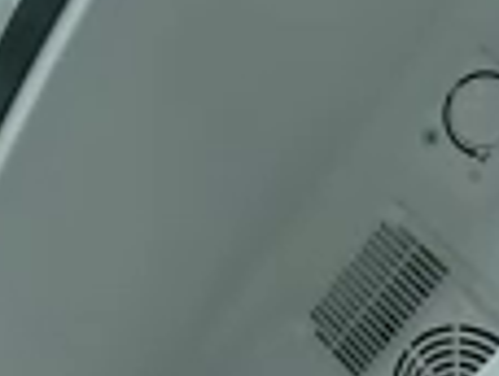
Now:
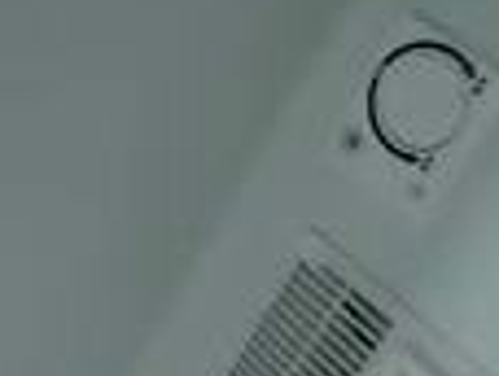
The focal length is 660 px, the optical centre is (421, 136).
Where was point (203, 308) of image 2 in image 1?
[299, 256]
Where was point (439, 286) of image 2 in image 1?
[487, 244]
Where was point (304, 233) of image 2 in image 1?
[386, 203]
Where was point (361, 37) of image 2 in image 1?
[440, 64]
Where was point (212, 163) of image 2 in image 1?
[328, 147]
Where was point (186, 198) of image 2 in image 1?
[306, 171]
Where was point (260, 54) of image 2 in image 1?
[374, 73]
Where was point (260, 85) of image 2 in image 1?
[369, 94]
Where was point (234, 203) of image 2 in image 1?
[334, 178]
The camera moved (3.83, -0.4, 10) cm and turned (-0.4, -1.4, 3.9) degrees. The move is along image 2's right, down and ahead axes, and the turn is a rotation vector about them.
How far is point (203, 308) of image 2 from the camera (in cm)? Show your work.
Same point in image 1: (299, 256)
Lens distortion: too large to triangulate
Estimated depth: about 27.5 cm
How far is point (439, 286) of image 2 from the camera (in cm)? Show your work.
Same point in image 1: (487, 244)
Lens distortion: small
With the camera's turn undone = (487, 244) rotated by (0.4, 1.4, -3.9) degrees = (510, 234)
Shift in x = 510 - 439 = 71 px
Pixels from centre = 510 - 421 = 89 px
Depth = (focal length * move right - pixels from centre * move ahead) / shift = (660 * 3.83 - 89 * 10) / 71 = (2527.8 - 890) / 71 = 1637.8 / 71 = 23.1 cm
